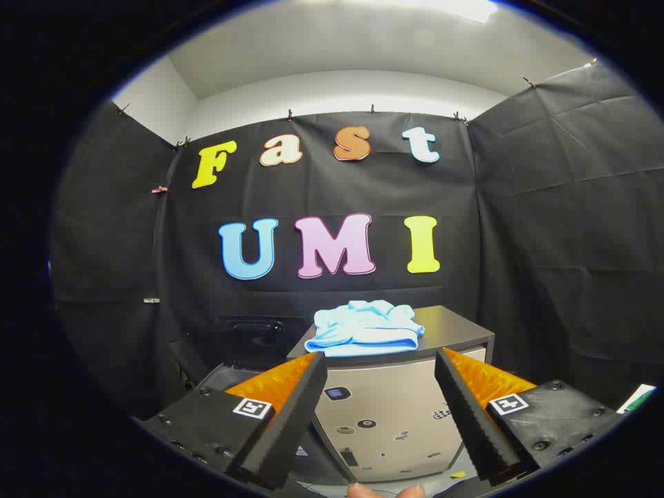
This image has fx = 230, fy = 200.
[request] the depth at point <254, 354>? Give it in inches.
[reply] 26.4 inches
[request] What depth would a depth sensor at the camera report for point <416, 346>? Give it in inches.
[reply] 12.5 inches
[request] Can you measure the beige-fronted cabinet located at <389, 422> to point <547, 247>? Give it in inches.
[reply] 33.0 inches
